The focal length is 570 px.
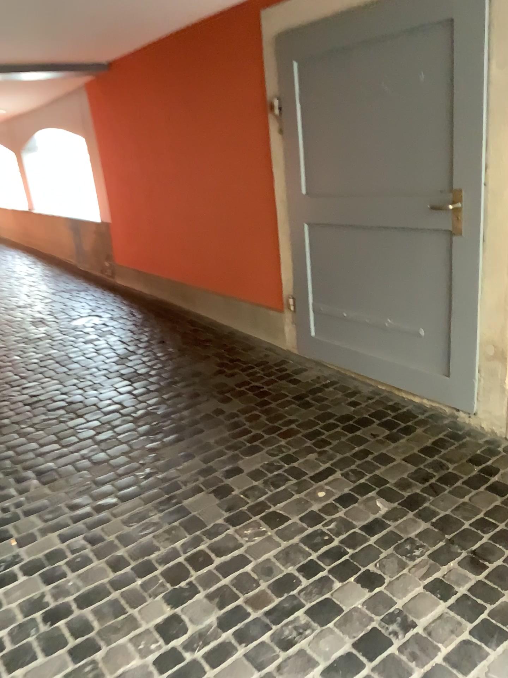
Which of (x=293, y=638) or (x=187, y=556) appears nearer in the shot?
(x=293, y=638)

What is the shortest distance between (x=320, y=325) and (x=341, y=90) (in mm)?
1321

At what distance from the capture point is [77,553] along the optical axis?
2070mm

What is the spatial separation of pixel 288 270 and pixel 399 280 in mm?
904

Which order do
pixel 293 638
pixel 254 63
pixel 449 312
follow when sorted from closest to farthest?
pixel 293 638 < pixel 449 312 < pixel 254 63

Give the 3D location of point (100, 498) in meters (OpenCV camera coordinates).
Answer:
(-0.65, 0.68, 2.38)

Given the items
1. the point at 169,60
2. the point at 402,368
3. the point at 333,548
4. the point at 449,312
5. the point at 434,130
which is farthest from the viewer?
the point at 169,60

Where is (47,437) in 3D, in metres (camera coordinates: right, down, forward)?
(-1.07, 0.51, 2.91)

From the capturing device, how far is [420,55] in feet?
7.91

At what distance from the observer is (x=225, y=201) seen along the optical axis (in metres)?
3.99

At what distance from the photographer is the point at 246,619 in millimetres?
1725

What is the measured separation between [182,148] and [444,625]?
363cm

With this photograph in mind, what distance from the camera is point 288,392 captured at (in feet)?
10.5

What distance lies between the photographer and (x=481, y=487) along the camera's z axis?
2248 mm

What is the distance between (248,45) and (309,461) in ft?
7.97

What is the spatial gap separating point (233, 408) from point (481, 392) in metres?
1.26

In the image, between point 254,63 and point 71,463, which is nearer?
point 71,463

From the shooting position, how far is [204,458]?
103 inches

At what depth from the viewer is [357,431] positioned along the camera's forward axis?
2.73 m

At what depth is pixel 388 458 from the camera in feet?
8.19

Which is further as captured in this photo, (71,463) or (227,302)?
(227,302)

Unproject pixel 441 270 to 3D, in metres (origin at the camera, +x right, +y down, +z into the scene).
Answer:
(0.86, -0.31, 2.62)

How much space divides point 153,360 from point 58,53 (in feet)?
7.87
